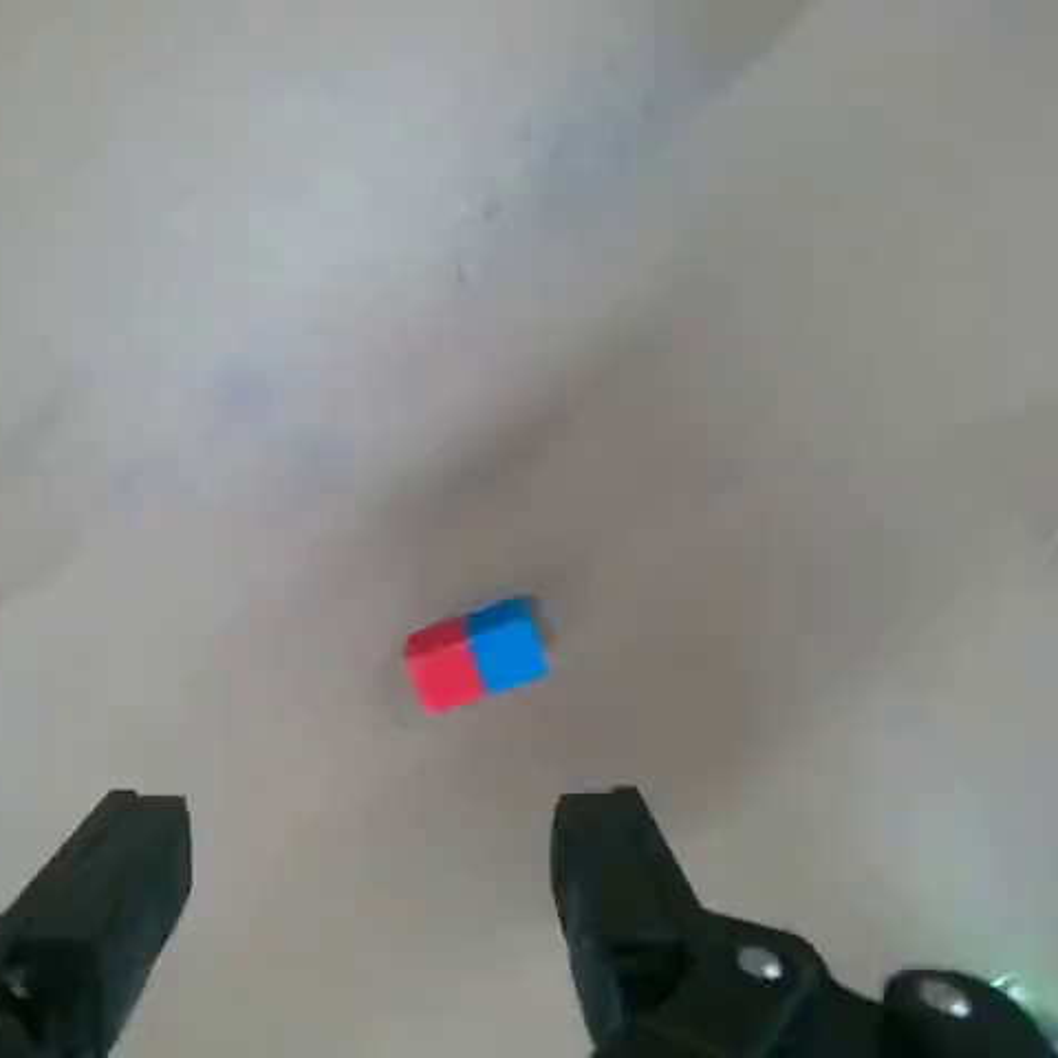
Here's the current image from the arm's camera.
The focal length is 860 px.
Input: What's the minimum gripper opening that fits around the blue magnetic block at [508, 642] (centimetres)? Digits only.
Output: 3.6
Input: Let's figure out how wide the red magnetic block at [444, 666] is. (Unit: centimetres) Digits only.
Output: 3.4
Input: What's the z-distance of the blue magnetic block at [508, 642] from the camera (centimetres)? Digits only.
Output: 45.1
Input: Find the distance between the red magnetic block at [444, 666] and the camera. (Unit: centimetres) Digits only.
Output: 45.4
